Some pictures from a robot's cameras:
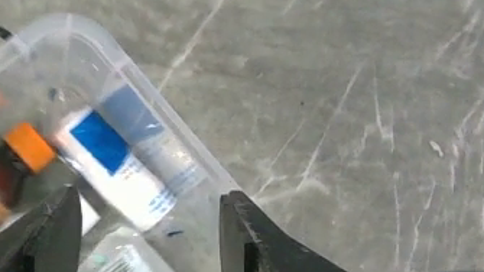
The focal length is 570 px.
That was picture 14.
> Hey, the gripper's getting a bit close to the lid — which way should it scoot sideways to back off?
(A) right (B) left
A
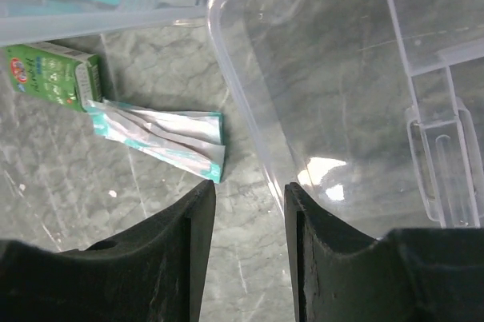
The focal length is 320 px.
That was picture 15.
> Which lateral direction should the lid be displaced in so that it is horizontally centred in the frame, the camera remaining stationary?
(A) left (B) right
A
